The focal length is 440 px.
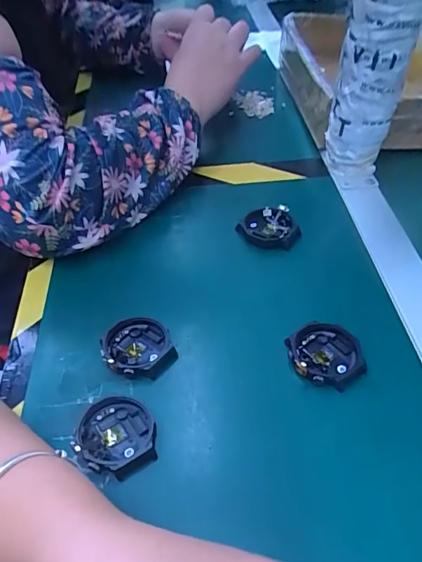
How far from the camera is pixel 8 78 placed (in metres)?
0.354

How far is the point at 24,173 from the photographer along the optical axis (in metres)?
0.350

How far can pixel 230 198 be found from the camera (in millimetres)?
463

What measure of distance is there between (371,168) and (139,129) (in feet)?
0.786

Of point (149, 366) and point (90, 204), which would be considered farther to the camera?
point (90, 204)

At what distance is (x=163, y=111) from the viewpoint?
0.473m

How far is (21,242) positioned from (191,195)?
0.592 feet

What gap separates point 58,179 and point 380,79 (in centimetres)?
29.1

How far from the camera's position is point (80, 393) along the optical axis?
0.299 m

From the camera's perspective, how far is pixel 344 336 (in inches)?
12.70

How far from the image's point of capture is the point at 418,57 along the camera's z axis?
22.48 inches

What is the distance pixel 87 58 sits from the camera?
757mm

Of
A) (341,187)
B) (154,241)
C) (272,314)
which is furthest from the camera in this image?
(341,187)

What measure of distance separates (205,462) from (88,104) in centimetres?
57.5

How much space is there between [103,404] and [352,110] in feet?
1.155

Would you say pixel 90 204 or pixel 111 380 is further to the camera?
pixel 90 204

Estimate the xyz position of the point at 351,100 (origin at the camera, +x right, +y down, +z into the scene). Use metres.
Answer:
(0.132, -0.166, 0.439)

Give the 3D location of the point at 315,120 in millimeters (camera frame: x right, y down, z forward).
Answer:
(120, -182, 536)

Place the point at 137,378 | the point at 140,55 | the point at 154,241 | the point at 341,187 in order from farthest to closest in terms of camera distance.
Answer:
the point at 140,55
the point at 341,187
the point at 154,241
the point at 137,378

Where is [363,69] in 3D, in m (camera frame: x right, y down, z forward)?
(0.133, -0.181, 0.411)

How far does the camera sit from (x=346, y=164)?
1.566 ft

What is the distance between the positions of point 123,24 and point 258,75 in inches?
8.37

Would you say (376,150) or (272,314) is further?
(376,150)
